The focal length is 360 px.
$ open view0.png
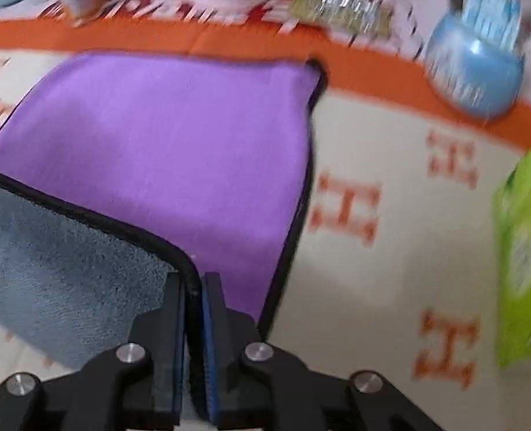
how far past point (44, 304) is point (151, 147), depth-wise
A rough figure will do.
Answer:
~9 centimetres
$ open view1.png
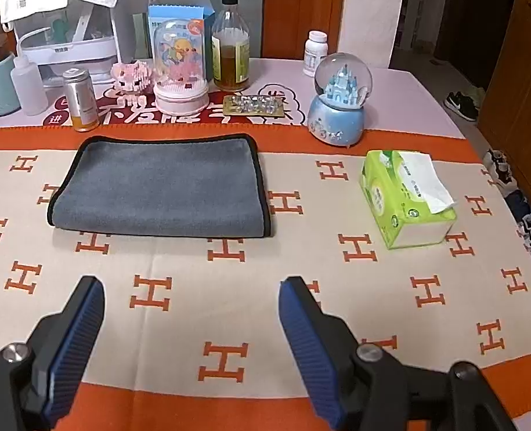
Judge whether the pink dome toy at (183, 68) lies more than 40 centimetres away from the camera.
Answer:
yes
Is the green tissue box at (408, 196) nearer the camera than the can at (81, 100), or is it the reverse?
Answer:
the green tissue box
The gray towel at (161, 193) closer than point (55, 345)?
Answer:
no
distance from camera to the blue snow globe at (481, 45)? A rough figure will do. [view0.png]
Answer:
~24 centimetres
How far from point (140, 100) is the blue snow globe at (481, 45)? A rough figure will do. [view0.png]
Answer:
~30 centimetres
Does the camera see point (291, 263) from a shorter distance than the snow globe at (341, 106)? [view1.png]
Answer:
yes
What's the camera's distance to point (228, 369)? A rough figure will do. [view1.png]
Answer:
~35 centimetres
